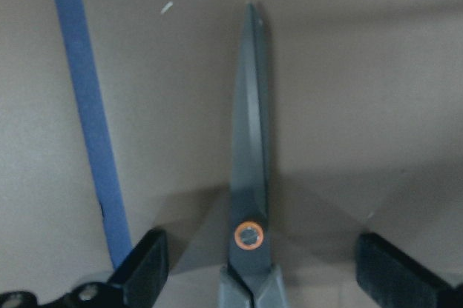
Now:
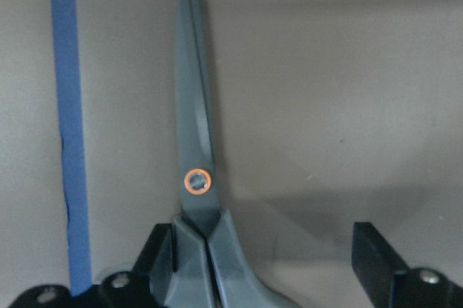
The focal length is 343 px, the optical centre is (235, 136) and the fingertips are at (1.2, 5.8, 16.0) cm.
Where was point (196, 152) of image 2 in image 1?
[250, 203]
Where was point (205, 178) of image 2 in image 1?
[257, 232]
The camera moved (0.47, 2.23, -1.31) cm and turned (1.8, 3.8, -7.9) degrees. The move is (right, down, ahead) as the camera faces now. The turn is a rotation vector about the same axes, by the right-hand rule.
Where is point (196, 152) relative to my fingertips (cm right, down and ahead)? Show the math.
Same point in image 1: (250, 203)
Lens distortion: small
Corrected for the turn = (250, 203) rotated by (-1.8, -3.8, 7.9) degrees = (217, 214)
Shift in y = 214 - 152 = 62 px
Pixels from centre = 214 - 136 = 78 px
Depth = (focal length × move down - pixels from centre × move ahead) / shift = (343 × 2.23 - 78 × (-1.31)) / 62 = (764.89 - (-102.18)) / 62 = 867.07 / 62 = 14.0 cm
Right of the camera = (x - centre x) × depth / focal length = (196 - 235) × 14.0 / 343 = -1.6 cm
Down from the camera = (y - centre y) × depth / focal length = (152 - 136) × 14.0 / 343 = 0.7 cm
Offset = (right, down, depth) - fingertips = (-1.6, 0.7, 14.0) - (1.2, 5.8, 16.0) = (-2.8, -5.1, -2.0) cm
Is that point where the fingertips would close? no
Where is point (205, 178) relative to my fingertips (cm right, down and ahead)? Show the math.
Same point in image 1: (257, 232)
Lens distortion: small
Corrected for the turn = (257, 232) rotated by (-1.8, -3.8, 7.9) degrees = (220, 244)
Shift in y = 244 - 178 = 66 px
Pixels from centre = 244 - 136 = 108 px
Depth = (focal length × move down - pixels from centre × move ahead) / shift = (343 × 2.23 - 108 × (-1.31)) / 66 = (764.89 - (-141.48)) / 66 = 906.37 / 66 = 13.7 cm
Right of the camera = (x - centre x) × depth / focal length = (205 - 235) × 13.7 / 343 = -1.2 cm
Down from the camera = (y - centre y) × depth / focal length = (178 - 136) × 13.7 / 343 = 1.7 cm
Offset = (right, down, depth) - fingertips = (-1.2, 1.7, 13.7) - (1.2, 5.8, 16.0) = (-2.4, -4.1, -2.3) cm
Is that point where the fingertips would close? no
